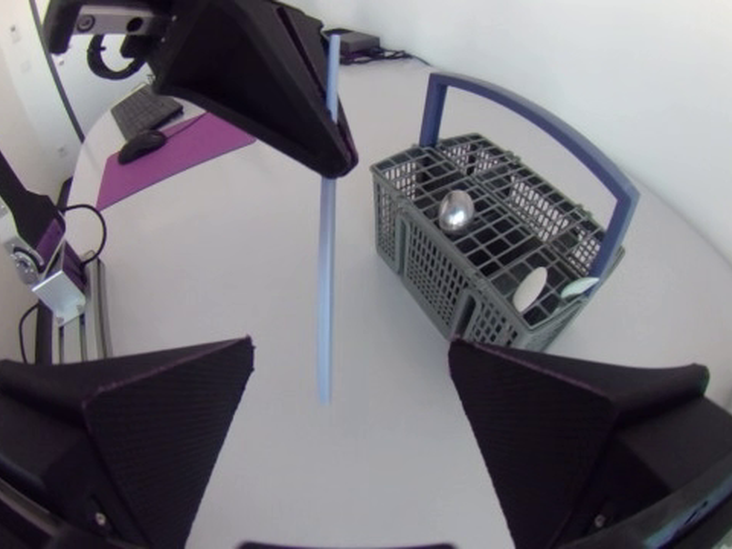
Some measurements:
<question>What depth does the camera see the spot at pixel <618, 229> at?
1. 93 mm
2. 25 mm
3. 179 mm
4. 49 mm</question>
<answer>3</answer>
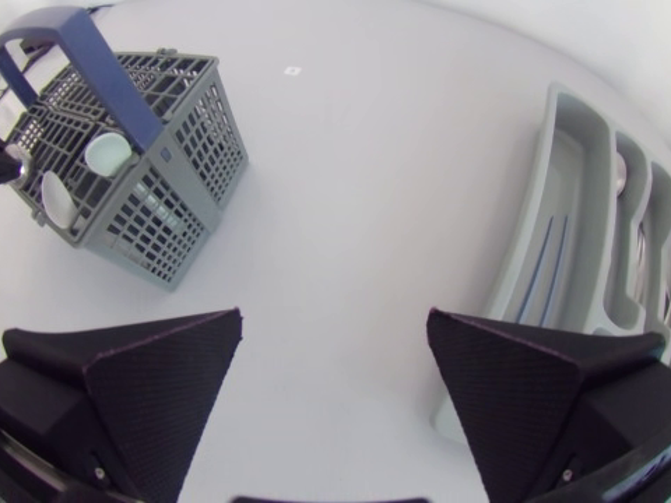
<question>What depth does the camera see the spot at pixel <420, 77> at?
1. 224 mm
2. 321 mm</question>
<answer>2</answer>
